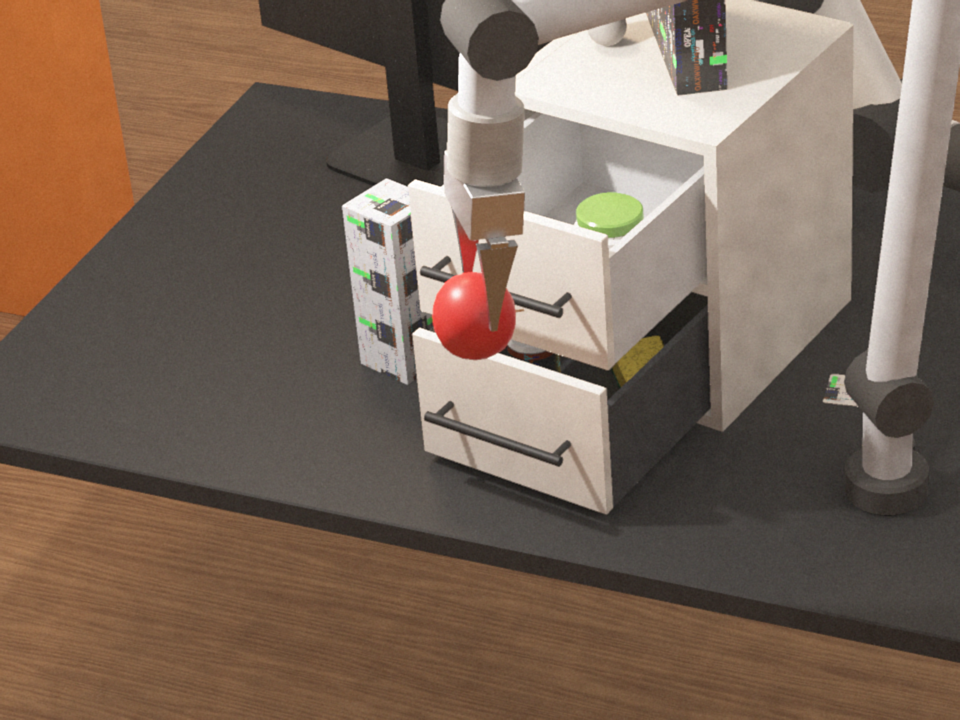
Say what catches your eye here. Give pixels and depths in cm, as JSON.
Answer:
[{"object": "box", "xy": [385, 279], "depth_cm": 279.4}]

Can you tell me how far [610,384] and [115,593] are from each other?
1.168m

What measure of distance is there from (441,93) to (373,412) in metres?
2.144

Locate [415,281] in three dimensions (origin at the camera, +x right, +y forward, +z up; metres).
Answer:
(-0.070, 2.807, 0.085)

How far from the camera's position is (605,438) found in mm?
2567

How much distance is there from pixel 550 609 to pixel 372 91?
1592mm

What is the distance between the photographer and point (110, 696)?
3.527 meters

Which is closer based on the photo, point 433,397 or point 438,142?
point 433,397

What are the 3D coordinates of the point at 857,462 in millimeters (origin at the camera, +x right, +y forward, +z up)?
(383, 2624, -104)

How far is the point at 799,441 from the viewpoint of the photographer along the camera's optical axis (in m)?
2.720

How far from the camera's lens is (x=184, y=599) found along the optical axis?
3.689 meters

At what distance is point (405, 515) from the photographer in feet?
8.738

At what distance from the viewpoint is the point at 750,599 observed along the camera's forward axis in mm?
2516

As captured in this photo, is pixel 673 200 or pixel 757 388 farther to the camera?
pixel 757 388

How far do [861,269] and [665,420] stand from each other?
433mm

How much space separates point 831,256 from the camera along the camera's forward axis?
2.858 metres

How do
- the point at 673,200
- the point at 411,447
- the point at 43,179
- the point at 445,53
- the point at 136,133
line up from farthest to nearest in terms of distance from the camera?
the point at 136,133, the point at 43,179, the point at 445,53, the point at 411,447, the point at 673,200

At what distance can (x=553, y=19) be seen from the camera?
2185mm
